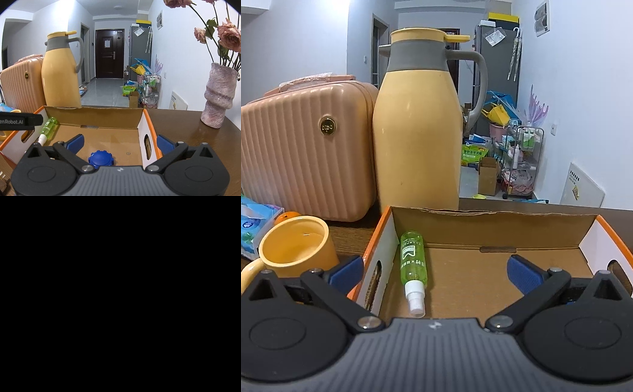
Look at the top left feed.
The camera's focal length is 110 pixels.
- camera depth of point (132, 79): 2.85m
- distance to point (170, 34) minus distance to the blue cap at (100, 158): 0.99m
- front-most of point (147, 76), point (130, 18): Point (147, 76)
